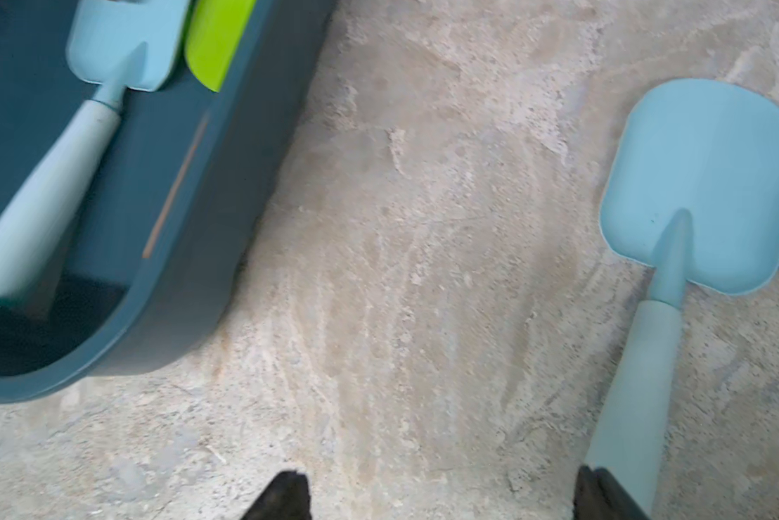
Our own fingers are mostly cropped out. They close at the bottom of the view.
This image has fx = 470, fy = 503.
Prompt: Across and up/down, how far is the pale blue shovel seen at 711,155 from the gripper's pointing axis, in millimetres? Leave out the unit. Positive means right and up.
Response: (122, 22)

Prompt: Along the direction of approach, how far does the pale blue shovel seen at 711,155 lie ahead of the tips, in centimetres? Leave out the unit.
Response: 13.5

